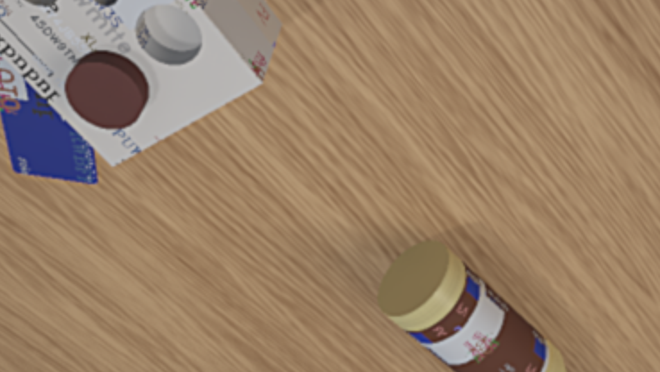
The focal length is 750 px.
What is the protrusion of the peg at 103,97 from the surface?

~1cm.

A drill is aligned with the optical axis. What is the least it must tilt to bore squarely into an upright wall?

~50 deg.

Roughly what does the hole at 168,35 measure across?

~3cm.

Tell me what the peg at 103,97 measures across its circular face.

~4cm.

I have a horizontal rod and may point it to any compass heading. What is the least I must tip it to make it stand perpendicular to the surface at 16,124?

~90 deg.

